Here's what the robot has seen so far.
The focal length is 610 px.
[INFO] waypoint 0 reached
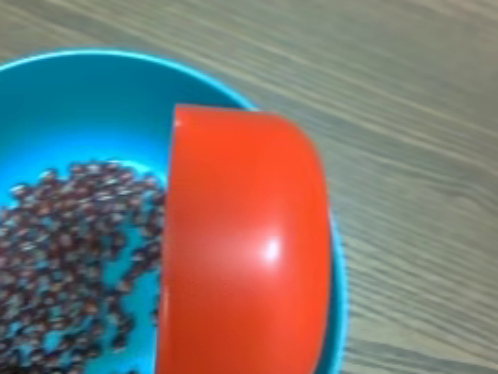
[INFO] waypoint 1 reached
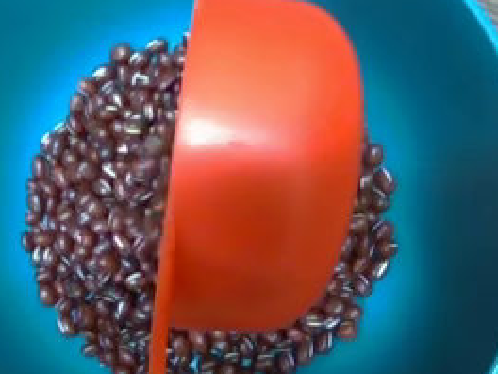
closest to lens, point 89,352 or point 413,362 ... point 413,362
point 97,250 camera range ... 19.4 centimetres
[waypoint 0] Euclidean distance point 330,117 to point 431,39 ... 7.9 centimetres
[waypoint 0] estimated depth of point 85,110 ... 23.4 centimetres
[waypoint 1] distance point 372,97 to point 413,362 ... 8.1 centimetres
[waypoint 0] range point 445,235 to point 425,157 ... 4.3 centimetres
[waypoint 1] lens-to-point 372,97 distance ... 20.0 centimetres
